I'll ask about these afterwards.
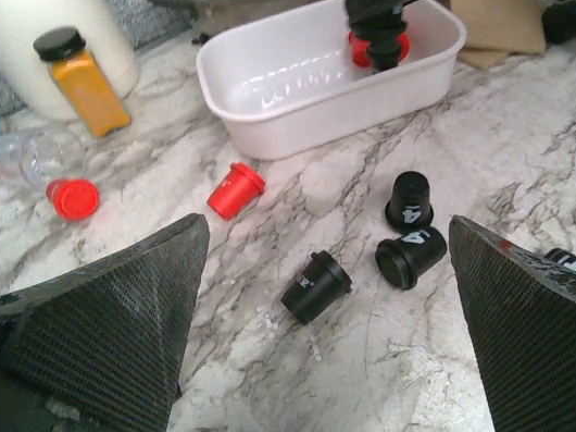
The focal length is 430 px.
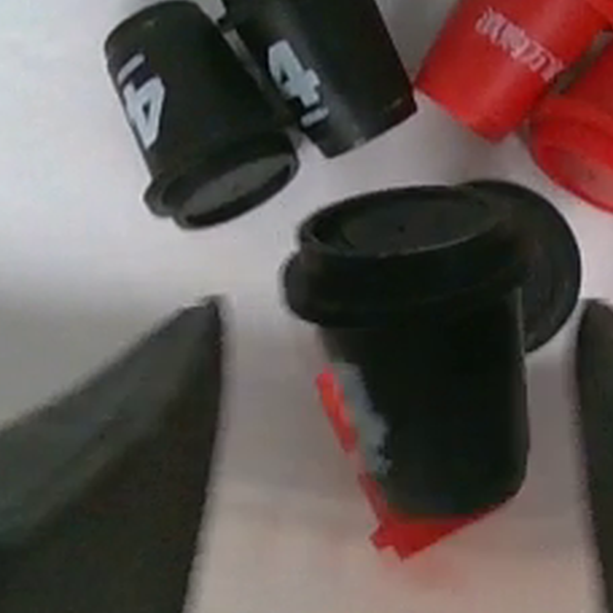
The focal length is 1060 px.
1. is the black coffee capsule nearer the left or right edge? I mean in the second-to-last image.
right
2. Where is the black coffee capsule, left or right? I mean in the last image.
left
